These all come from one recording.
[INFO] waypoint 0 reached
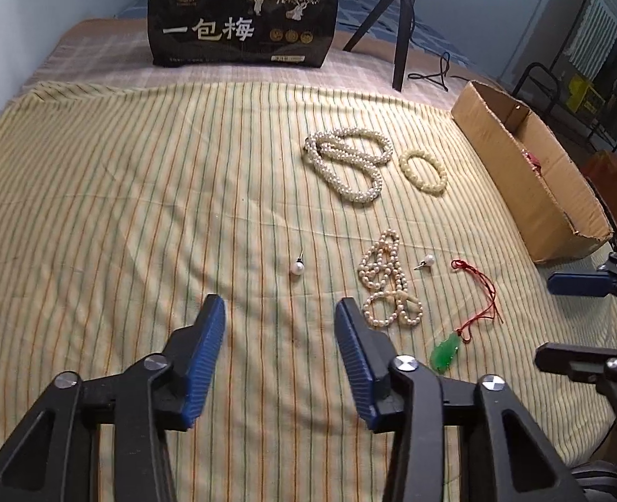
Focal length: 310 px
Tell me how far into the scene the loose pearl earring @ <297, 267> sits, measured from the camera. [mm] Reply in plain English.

Its depth is about 201 millimetres.

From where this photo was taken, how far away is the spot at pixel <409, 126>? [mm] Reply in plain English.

It's 334 millimetres away.

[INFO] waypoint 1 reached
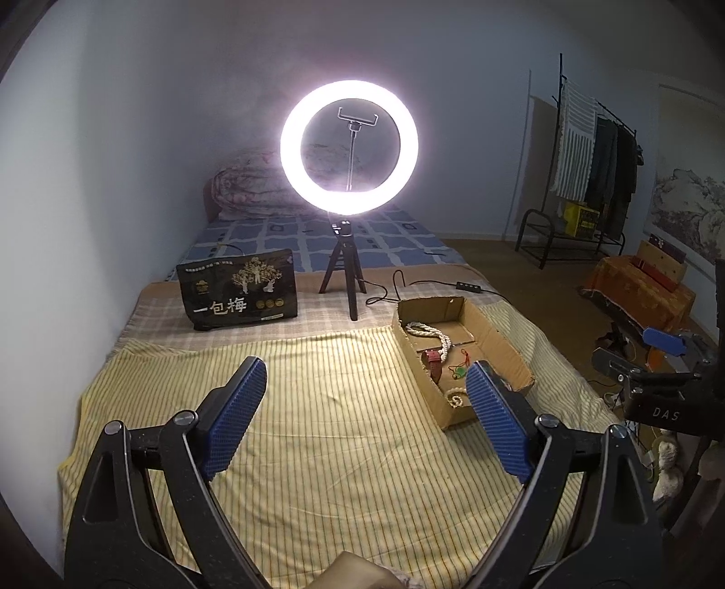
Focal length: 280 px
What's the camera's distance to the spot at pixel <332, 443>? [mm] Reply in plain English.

Close to 337 millimetres.

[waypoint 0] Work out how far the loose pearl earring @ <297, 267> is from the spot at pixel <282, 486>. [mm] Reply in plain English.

Around 138 millimetres.

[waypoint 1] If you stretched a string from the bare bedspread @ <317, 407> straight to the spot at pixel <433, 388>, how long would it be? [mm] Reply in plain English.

Roughly 175 millimetres in a straight line.

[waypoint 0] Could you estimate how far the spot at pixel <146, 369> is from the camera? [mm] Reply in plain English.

The camera is 71 millimetres from the spot at pixel <146, 369>.

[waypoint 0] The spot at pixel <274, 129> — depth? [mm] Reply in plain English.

Depth: 272 millimetres.

